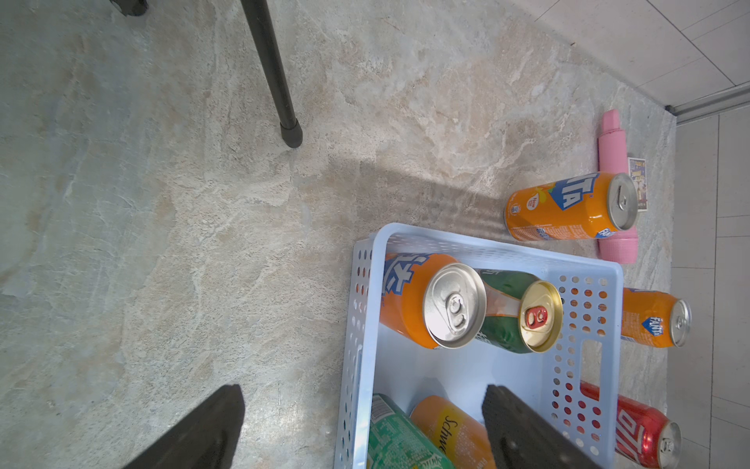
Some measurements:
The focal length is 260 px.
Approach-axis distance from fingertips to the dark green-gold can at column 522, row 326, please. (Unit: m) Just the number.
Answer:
0.092
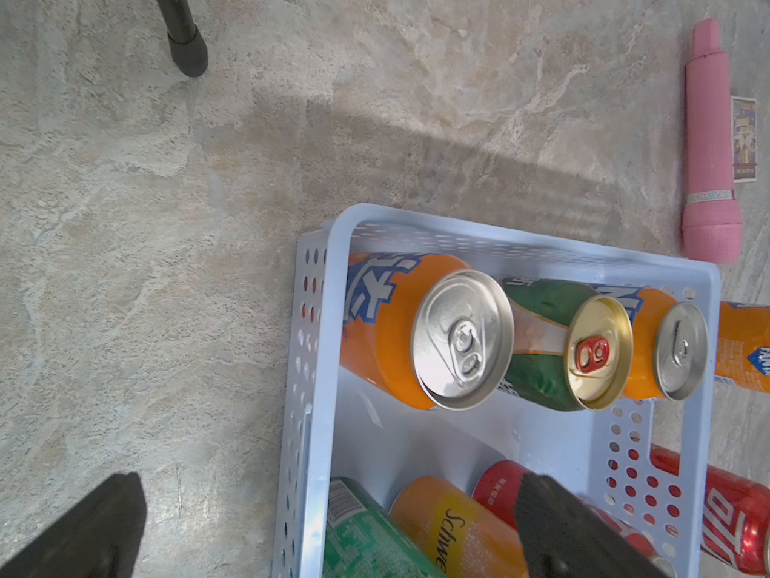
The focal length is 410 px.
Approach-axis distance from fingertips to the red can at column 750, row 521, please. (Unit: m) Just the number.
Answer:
0.129
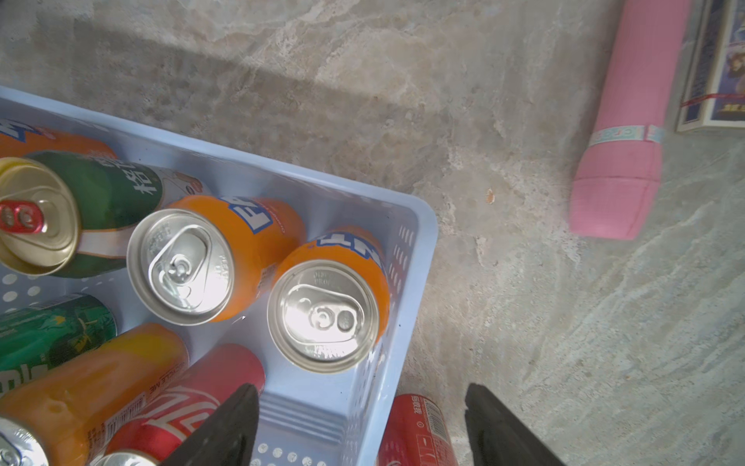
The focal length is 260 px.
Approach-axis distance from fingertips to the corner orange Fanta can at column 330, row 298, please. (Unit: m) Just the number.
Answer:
0.038
